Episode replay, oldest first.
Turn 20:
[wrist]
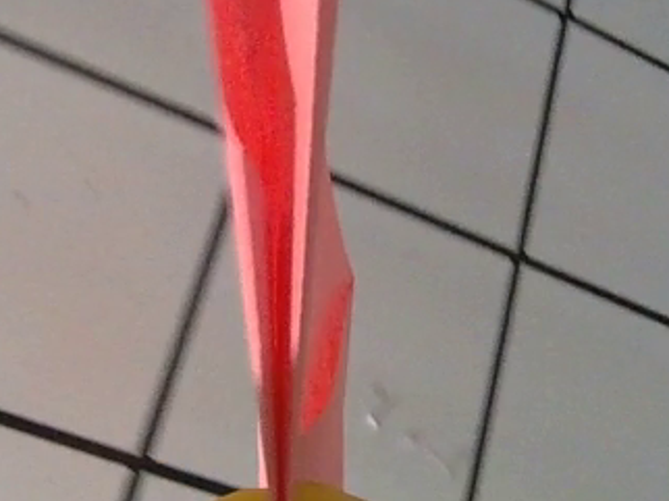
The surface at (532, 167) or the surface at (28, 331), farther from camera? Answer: The surface at (532, 167).
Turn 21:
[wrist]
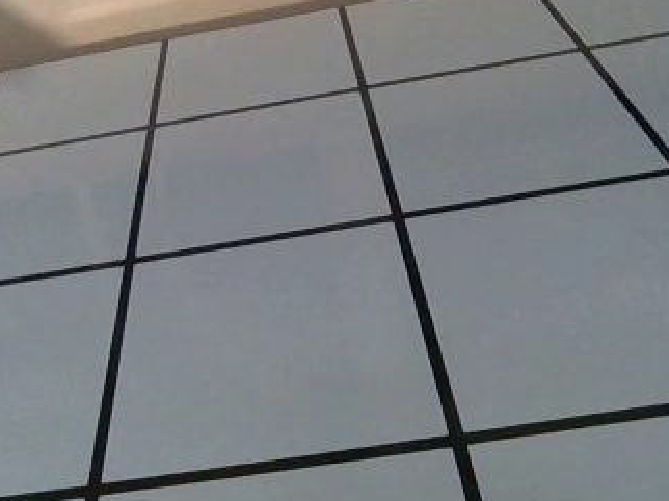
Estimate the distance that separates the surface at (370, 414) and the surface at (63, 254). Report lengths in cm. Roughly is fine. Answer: 15 cm.
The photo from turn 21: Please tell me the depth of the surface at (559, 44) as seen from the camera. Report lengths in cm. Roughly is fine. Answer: 39 cm.
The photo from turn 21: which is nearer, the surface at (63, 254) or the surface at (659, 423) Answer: The surface at (659, 423).
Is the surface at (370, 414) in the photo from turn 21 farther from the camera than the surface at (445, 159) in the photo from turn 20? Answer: Nope.
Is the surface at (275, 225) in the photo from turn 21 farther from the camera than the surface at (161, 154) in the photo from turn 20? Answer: Yep.
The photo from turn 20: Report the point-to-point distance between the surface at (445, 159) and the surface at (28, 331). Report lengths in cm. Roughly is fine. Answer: 15 cm.
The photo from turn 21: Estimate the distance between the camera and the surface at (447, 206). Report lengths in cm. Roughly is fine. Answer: 30 cm.
